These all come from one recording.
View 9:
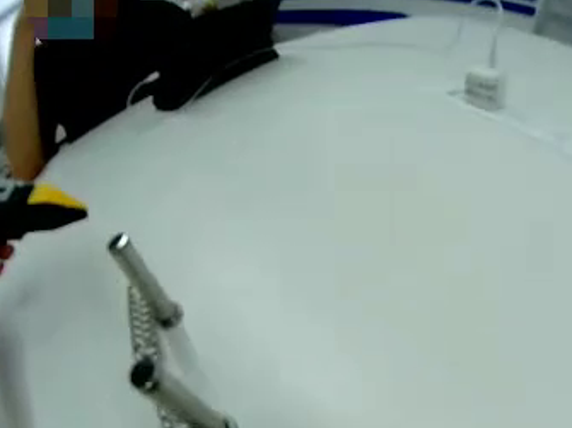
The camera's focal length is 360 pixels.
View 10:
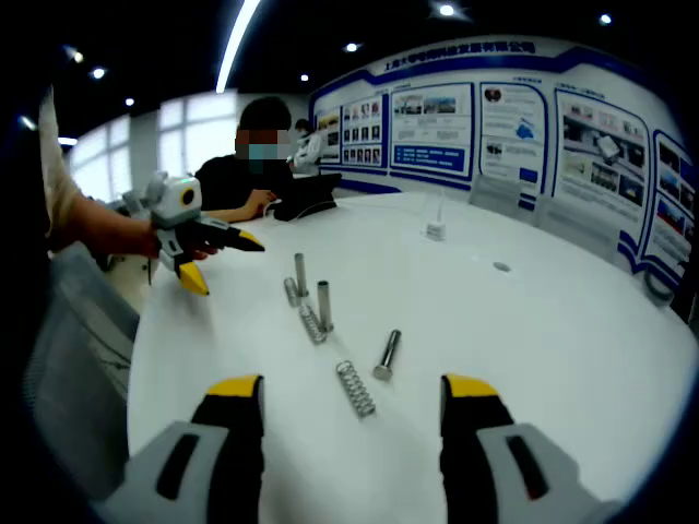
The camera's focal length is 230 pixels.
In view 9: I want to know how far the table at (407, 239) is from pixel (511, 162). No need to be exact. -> Around 12 centimetres, point to point.
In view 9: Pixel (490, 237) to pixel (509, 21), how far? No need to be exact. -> approx 216 centimetres
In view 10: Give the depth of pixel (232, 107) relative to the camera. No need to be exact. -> Around 305 centimetres.
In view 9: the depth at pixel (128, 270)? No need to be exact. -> Depth: 16 centimetres.
